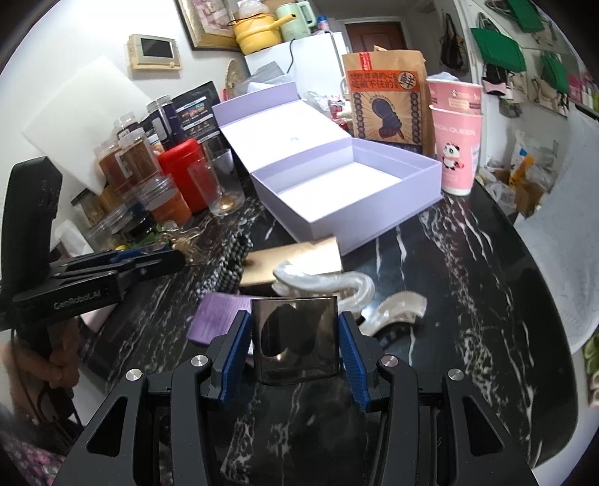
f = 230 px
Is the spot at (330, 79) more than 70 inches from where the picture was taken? no
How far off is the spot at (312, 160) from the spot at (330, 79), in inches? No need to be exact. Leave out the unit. 33
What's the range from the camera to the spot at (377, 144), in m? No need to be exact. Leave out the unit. 0.36
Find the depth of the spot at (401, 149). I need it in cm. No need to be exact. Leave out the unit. 32
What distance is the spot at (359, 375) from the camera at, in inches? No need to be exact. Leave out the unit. 3
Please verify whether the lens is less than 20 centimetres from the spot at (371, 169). no
